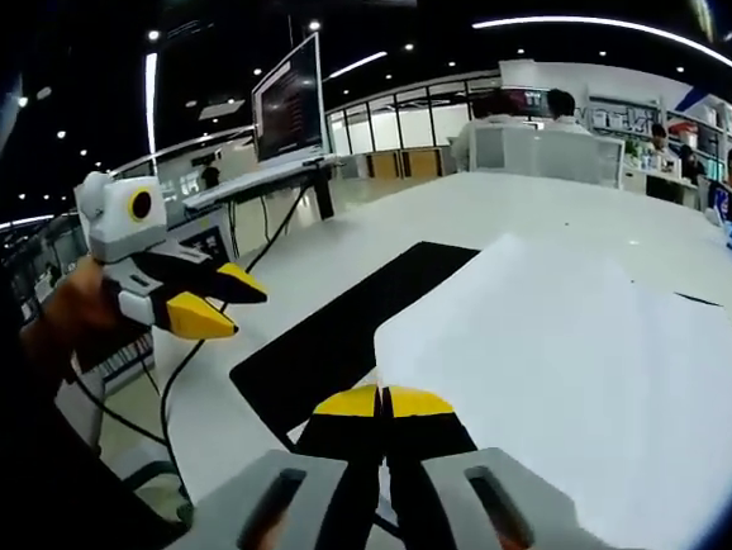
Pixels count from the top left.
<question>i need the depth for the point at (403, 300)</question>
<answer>26.7cm</answer>
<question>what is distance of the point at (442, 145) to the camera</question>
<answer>504.0cm</answer>
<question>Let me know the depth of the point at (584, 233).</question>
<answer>32.7cm</answer>
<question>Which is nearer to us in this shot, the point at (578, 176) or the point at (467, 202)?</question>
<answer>the point at (467, 202)</answer>
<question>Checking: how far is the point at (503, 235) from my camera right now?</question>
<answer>36.1cm</answer>
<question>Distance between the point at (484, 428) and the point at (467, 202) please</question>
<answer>54.3cm</answer>
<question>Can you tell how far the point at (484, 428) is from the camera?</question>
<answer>12.4cm</answer>
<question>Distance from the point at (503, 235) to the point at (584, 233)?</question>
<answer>15.5cm</answer>
